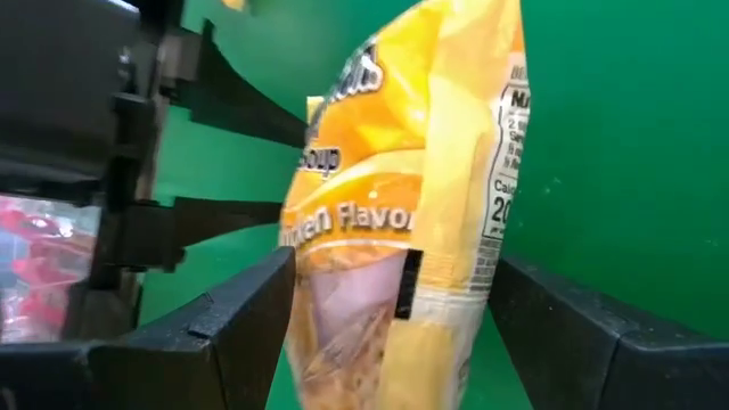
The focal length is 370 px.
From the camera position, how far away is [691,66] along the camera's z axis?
10.3cm

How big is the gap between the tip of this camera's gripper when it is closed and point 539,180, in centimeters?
6.2

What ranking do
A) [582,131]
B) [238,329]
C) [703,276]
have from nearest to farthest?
[238,329]
[703,276]
[582,131]

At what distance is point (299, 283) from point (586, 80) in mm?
113

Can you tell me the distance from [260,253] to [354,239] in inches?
7.22

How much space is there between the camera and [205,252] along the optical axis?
1.088 feet

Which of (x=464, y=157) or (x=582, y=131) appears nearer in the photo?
(x=464, y=157)

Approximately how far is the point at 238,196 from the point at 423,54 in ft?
0.783

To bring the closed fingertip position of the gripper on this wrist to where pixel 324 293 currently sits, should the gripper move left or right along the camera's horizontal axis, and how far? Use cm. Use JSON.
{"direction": "left", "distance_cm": 2.1}

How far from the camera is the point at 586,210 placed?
11.9 centimetres

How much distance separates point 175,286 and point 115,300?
0.263 metres

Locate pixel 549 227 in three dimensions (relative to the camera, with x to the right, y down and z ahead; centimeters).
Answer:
(6.4, 0.7, 12.6)

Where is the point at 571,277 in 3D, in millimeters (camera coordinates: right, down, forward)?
(68, 23, 120)

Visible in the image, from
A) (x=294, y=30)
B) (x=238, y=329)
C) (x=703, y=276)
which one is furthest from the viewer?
(x=294, y=30)

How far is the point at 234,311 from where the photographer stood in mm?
68

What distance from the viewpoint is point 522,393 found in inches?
5.07

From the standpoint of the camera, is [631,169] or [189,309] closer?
[189,309]

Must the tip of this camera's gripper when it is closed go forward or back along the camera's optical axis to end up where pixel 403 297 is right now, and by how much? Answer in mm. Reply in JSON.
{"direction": "back", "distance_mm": 25}

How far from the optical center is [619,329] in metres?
0.062

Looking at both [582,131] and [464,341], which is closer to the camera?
[464,341]

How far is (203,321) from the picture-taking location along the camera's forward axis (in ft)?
0.211

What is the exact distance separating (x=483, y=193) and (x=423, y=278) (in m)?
0.023

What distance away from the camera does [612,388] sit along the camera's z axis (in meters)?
0.062

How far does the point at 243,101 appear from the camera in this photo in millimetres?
186

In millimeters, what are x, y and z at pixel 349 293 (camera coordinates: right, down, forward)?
(-3, 22, 92)

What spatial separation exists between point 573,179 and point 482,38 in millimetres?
65

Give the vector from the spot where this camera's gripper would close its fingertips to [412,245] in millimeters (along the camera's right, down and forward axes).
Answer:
(1, -10, -25)
